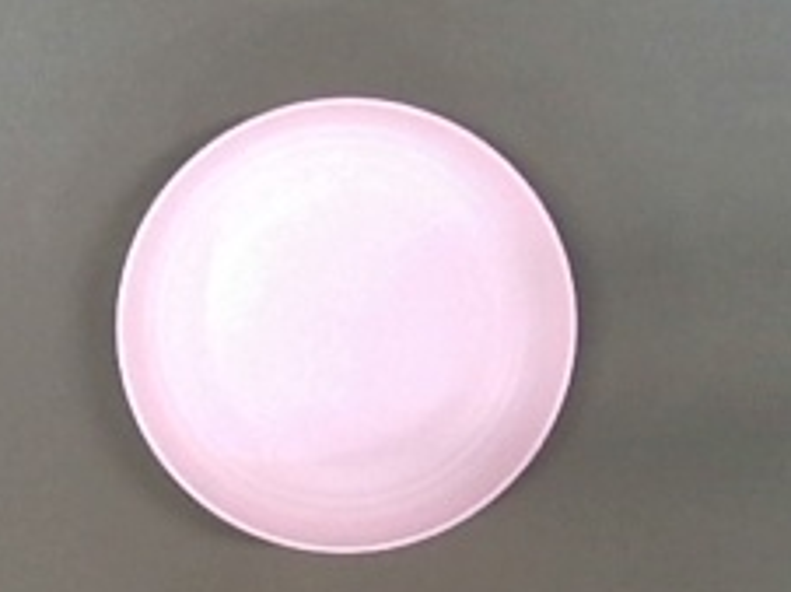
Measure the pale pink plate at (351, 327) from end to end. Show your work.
Actual span ≈ 20.2 cm
Edge pixels: (117, 325), (575, 325)
Span in the image = 575 - 117 = 458 px
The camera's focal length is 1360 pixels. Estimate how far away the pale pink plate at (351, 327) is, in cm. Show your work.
Depth = focal length × actual span / span in the image = 1360 × 20.2 / 458 = 60.0 cm
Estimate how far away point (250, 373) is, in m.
0.618
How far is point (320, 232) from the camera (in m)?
0.609
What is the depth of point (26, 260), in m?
0.618
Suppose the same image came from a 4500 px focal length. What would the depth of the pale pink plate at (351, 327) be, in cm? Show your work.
Depth = focal length × actual span / span in the image = 4500 × 20.2 / 458 = 198.5 cm
